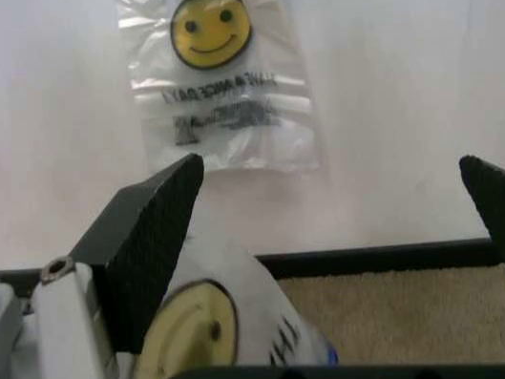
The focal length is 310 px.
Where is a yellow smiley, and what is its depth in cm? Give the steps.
Location: (211, 24)
Edges: (172, 41), (247, 16)
Apparent size = √((247 - 172)² + (41 - 16)²) = 79 px
Physical size ≈ 11.9 cm
Distance = focal length · physical size / apparent size = 310 · 11.9 / 79 = 46.7 cm
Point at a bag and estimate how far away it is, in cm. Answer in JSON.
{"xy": [216, 65], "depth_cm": 49.2}
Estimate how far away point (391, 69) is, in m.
0.500
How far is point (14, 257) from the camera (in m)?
0.727
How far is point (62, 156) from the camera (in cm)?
60.7
